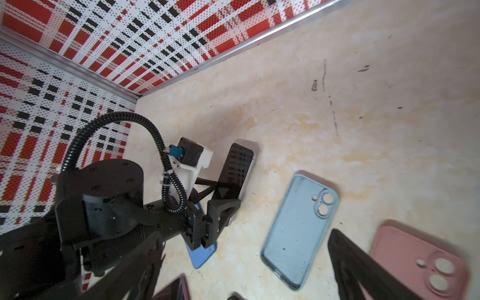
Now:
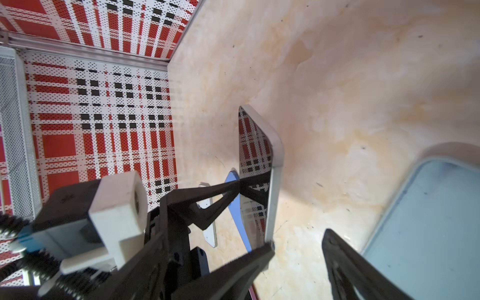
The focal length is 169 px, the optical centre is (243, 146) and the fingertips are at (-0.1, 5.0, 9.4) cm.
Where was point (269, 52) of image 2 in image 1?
[235, 117]
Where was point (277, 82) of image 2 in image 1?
[237, 133]
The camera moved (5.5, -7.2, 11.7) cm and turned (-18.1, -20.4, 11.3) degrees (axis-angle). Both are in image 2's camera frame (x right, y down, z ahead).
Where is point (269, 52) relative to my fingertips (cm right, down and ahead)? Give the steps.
Match in image 1: (235, 117)
Lens distortion: small, but non-square pixels can throw off triangulation
Depth ≈ 22.9 cm
Right of the camera ≈ 3.5 cm
Down from the camera ≈ -11.9 cm
From the fingertips = (right, down, depth) − fingertips = (3.5, -11.9, 22.9) − (-0.1, 5.0, 9.4) = (3.6, -16.9, 13.5) cm
If I closed now, would that point be between the fingertips? no
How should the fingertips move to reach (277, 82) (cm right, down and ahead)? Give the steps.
Match in image 1: (237, 133)
Lens distortion: small
With the camera's turn undone = (237, 133) rotated by (18.1, 20.4, -11.3) degrees = (293, 69)
Parallax in x = 293 − 277 = 16 px
Pixels from centre = 293 − 243 = 50 px
Depth = (focal length × move right − pixels from centre × move ahead) / parallax = (169 × 5.5 − 50 × 11.7) / 16 = (929.5 − 585) / 16 = 344.5 / 16 = 21.5 cm
Right of the camera ≈ 4.4 cm
Down from the camera ≈ -7.7 cm
From the fingertips = (right, down, depth) − fingertips = (4.4, -7.7, 21.5) − (-0.1, 5.0, 9.4) = (4.5, -12.7, 12.1) cm
If I closed now, would that point be between the fingertips? no
